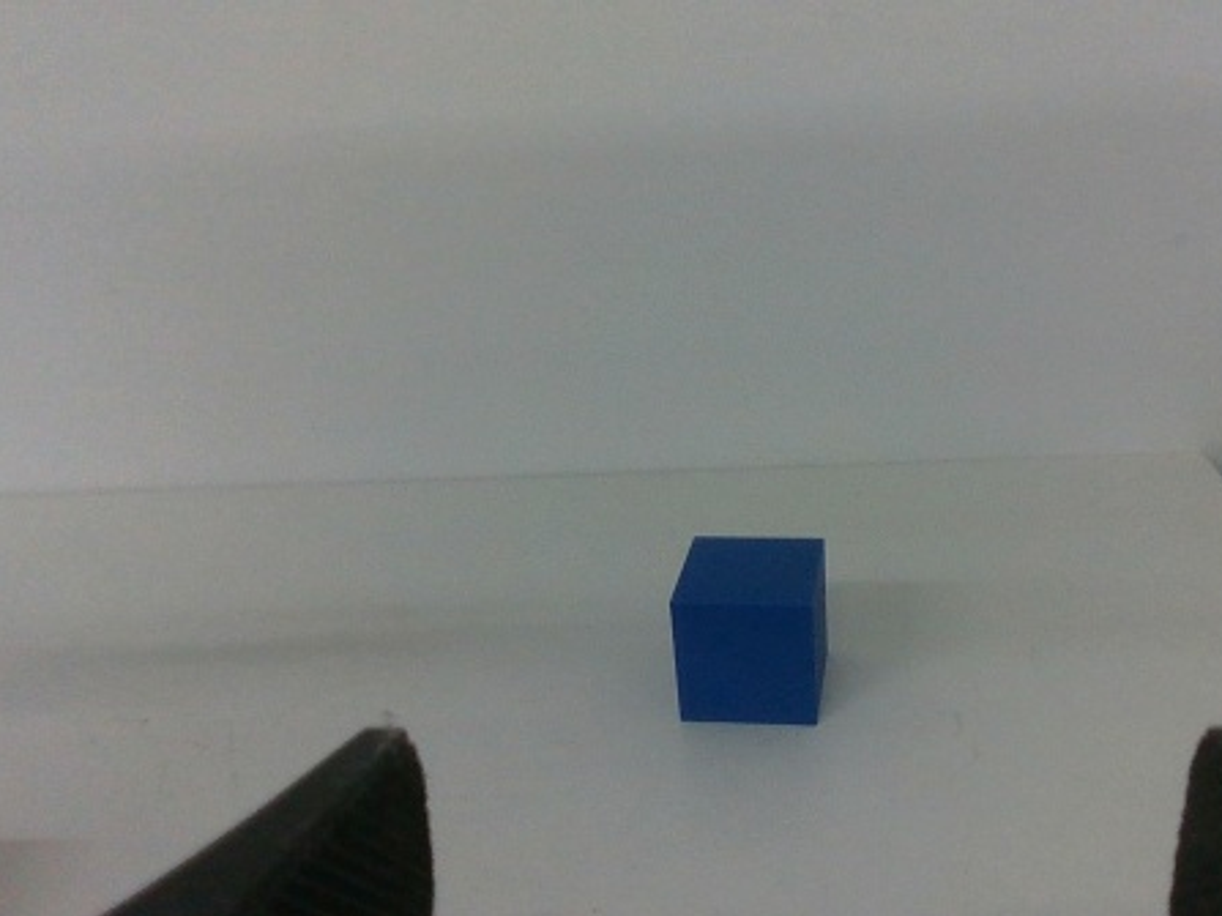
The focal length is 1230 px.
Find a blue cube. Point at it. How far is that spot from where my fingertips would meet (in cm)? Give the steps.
Where the fingertips would meet: at (807, 819), depth ≈ 11.9 cm
Blue cube: at (750, 627), depth ≈ 42.4 cm
Forward = object depth − fingertip depth = 42.4 − 11.9 = 30.5 cm
Right of the fingertips ≈ -0.3 cm
Down from the fingertips ≈ 1.6 cm
Distance = √(forward² + right² + down²) = √(30.5² + (-0.3)² + 1.6²) = 30.5 cm
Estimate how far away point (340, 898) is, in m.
0.096
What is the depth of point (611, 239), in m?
0.607
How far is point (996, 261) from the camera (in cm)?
60.5
